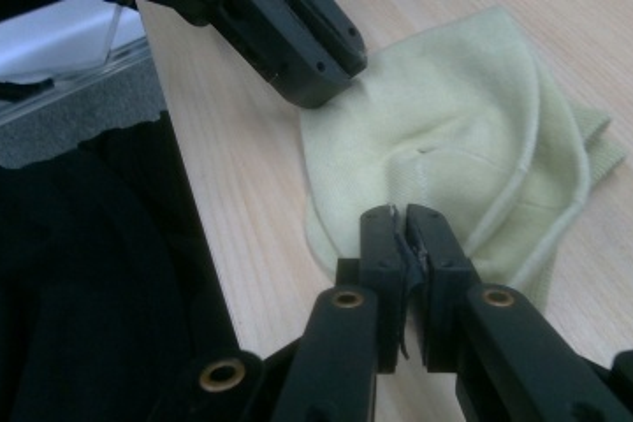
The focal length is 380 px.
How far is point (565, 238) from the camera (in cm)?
11.9
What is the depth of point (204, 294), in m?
0.228
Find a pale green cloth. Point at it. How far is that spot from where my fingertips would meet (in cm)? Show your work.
Where the fingertips would meet: pixel (393, 233), depth ≈ 11.2 cm
Pale green cloth: pixel (452, 134), depth ≈ 10.2 cm
Forward = object depth − fingertip depth = 10.2 − 11.2 = -1.0 cm
Right of the fingertips ≈ 1.5 cm
Down from the fingertips ≈ -2.7 cm
Total distance = √(forward² + right² + down²) = √((-1.0)² + 1.5² + (-2.7)²) = 3.2 cm
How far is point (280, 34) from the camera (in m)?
0.110
